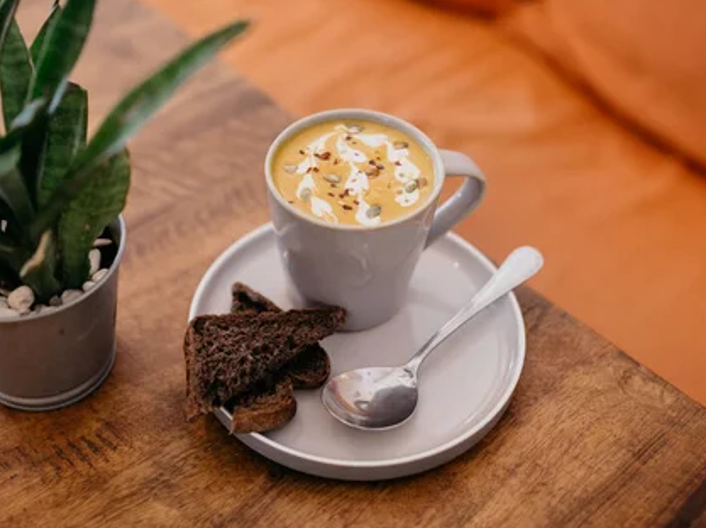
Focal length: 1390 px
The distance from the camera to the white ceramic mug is 72.2 cm.
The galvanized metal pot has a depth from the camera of 69.2 cm.
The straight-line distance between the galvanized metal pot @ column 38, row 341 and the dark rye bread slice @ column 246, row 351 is 10.7 cm.
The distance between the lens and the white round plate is 75.6 cm.
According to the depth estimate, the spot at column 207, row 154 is 90.0 cm from the camera.
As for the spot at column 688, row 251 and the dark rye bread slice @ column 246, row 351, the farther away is the spot at column 688, row 251.
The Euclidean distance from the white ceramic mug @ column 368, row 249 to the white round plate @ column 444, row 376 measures 8.8 cm.
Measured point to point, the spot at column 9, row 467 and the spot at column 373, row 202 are 23.2 cm apart.
